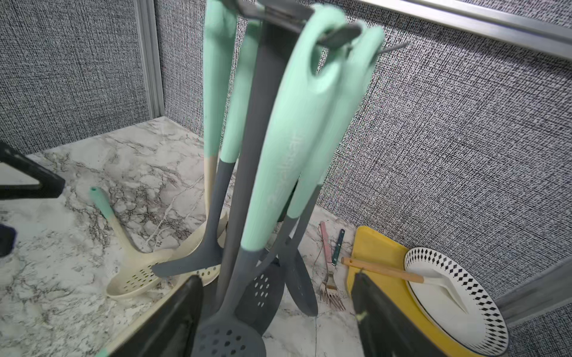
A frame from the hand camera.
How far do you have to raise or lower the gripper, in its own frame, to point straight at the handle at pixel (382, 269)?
Shift 28 centimeters down.
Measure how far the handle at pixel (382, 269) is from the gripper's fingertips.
44 centimeters in a straight line.
